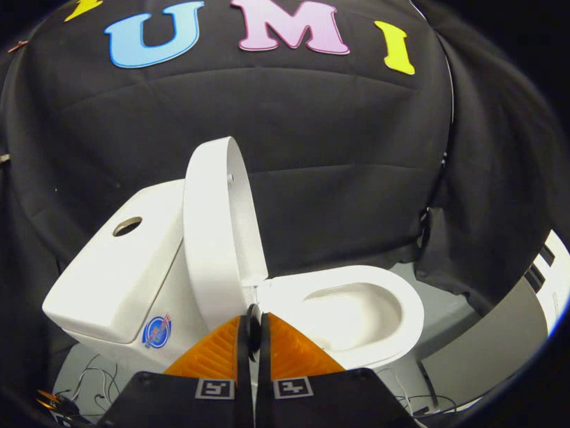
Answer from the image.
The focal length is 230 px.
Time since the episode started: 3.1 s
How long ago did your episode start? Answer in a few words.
3.1 seconds ago
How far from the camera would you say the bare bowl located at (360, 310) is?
53.6 centimeters.
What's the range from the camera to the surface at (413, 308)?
44.0 centimeters.
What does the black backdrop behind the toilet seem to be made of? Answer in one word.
Fabric
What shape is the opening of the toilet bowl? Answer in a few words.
A rounded oval
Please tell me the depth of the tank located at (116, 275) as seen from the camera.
14.9 centimeters.
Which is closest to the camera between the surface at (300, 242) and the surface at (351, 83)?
The surface at (351, 83).
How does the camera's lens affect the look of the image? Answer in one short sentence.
The wide-angle lens makes the scene look curved, with dark corners.
